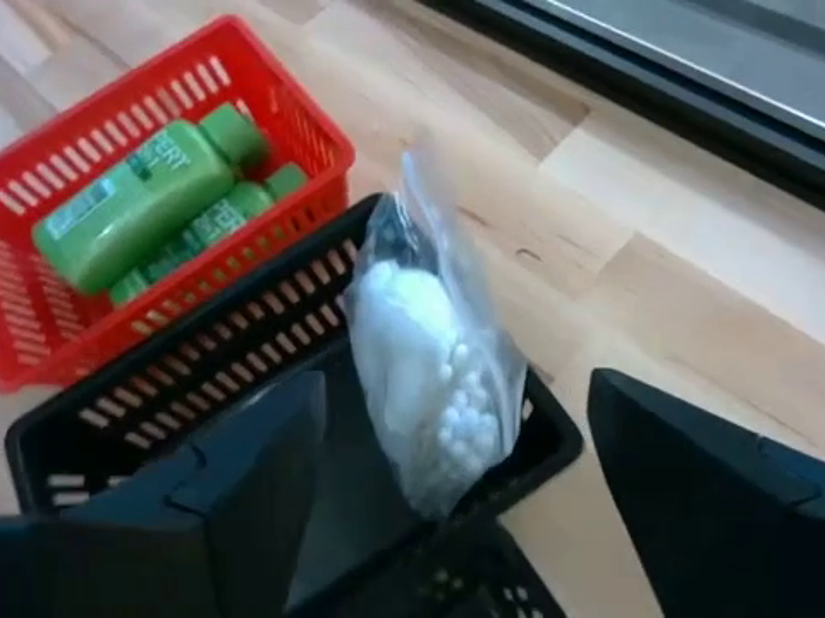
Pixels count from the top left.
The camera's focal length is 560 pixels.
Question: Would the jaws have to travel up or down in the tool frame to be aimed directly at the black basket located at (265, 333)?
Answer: Move the gripper down.

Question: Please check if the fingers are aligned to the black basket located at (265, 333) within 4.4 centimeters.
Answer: no

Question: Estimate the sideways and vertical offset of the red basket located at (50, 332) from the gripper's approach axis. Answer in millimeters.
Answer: You'd move 163 millimeters to the left and 36 millimeters down.

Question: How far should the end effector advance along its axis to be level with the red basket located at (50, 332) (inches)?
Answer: Around 4.6 inches forward.

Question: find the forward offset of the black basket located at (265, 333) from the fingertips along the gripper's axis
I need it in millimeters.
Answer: Around 102 millimeters forward.

